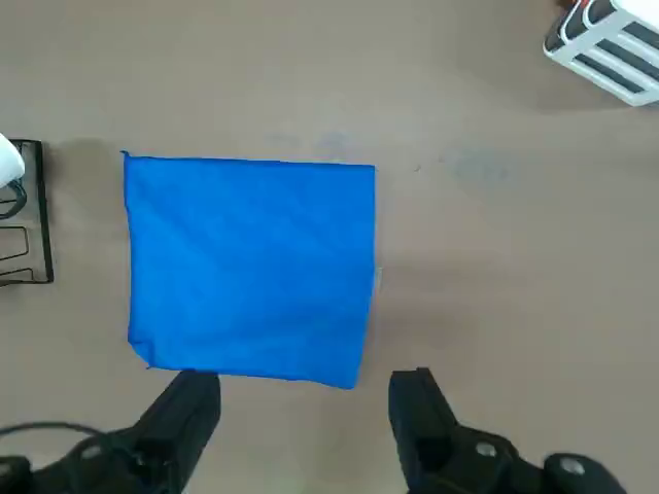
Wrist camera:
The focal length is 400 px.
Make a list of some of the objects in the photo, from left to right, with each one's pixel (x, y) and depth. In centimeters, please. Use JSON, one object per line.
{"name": "black wire rack", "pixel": [26, 253], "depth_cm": 63.9}
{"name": "blue cloth", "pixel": [239, 267], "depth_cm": 61.9}
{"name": "white plastic basket", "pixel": [613, 44], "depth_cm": 46.4}

